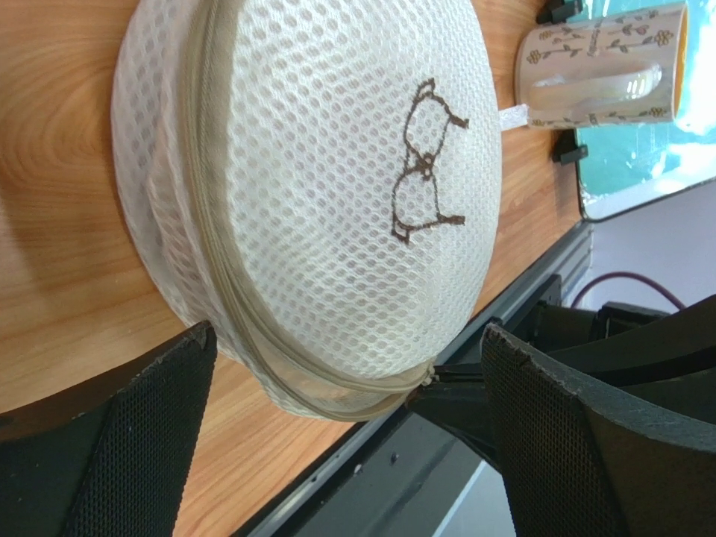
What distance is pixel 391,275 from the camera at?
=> 0.168 m
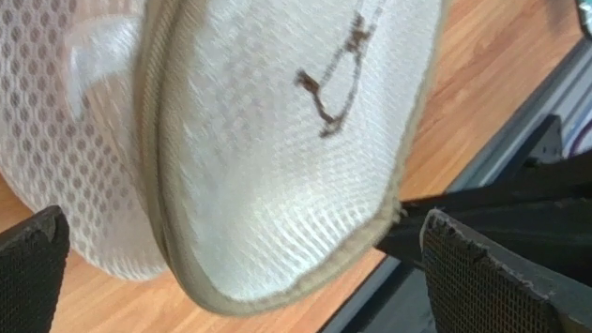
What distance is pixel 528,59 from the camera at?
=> 0.523 m
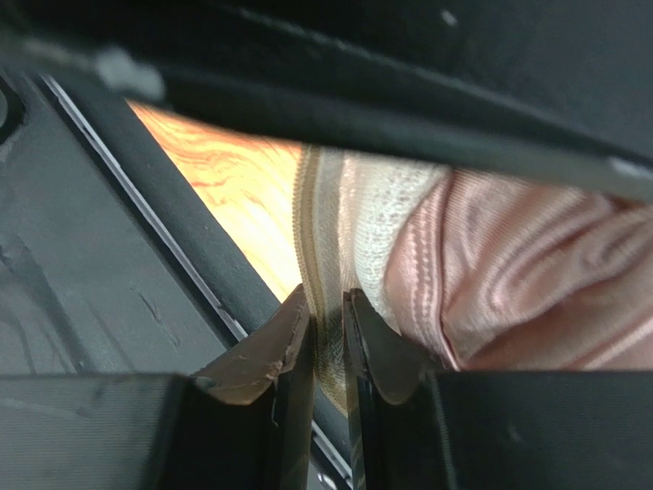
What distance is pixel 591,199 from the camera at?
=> 0.154 m
